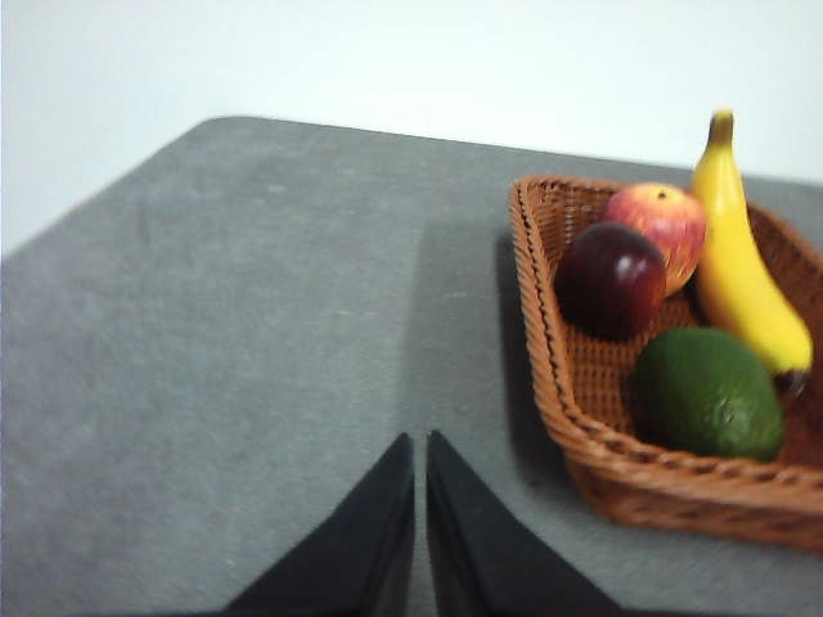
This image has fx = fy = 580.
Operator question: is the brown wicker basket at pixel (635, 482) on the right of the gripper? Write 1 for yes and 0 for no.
1

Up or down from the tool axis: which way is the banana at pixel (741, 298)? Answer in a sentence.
The gripper should go down.

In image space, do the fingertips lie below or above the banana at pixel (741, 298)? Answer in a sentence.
In the photo, the fingertips are below the banana at pixel (741, 298).

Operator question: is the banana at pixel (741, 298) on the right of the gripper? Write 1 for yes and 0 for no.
1

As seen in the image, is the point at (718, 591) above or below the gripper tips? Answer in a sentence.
In the image, the point at (718, 591) is below the gripper tips.

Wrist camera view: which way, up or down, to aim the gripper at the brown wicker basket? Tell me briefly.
Down in the wrist-cam view.

